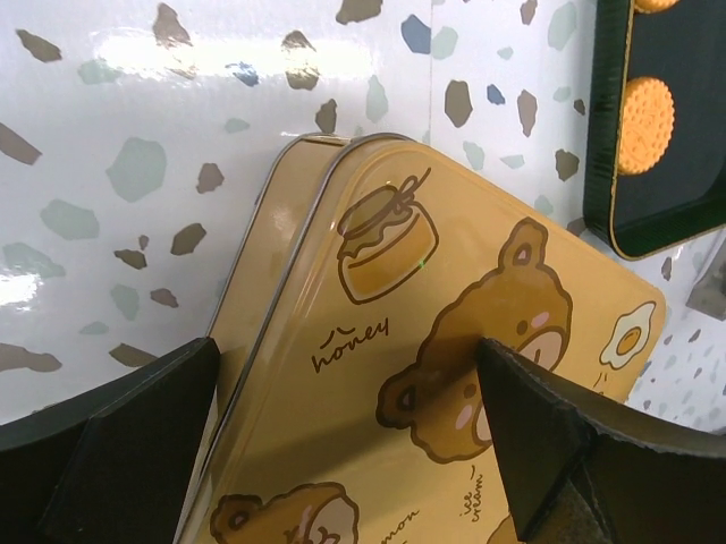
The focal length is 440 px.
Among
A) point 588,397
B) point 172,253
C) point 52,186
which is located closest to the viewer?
point 588,397

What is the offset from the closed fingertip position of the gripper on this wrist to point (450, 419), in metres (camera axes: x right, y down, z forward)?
(0.036, 0.026, 0.005)

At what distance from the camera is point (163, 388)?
4.21 inches

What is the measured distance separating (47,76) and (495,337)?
157 millimetres

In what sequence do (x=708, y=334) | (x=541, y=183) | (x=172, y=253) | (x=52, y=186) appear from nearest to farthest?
(x=52, y=186)
(x=172, y=253)
(x=541, y=183)
(x=708, y=334)

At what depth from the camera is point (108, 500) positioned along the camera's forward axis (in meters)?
0.08

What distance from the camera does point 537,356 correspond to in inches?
6.58

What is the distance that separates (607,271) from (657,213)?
0.14m

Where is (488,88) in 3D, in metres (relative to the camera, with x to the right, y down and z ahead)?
(0.052, -0.082, 0.192)

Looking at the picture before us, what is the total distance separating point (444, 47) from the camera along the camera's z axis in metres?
0.18

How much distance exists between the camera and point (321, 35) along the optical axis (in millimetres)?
155

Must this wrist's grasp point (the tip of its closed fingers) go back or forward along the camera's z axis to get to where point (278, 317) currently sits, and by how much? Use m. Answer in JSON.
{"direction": "back", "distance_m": 0.036}

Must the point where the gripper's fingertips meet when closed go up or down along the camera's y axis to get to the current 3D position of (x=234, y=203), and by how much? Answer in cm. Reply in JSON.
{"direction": "up", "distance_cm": 5.0}

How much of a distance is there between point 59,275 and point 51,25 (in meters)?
0.07

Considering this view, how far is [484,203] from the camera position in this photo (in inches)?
4.93

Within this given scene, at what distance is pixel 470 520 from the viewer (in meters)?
0.18

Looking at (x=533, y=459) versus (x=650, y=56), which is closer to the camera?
(x=533, y=459)

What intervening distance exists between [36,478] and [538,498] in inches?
3.75

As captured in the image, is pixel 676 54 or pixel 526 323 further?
pixel 676 54

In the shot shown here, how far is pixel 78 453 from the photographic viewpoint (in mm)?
76

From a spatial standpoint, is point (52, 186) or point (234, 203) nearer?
point (52, 186)

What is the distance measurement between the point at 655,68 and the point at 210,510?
0.28 m

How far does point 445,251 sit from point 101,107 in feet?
0.37

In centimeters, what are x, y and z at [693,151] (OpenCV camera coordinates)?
(19.9, -7.6, 26.9)

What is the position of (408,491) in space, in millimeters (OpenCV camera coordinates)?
(14, 76, 155)

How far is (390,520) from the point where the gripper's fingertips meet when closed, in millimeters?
64

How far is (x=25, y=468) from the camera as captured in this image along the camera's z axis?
2.52 inches
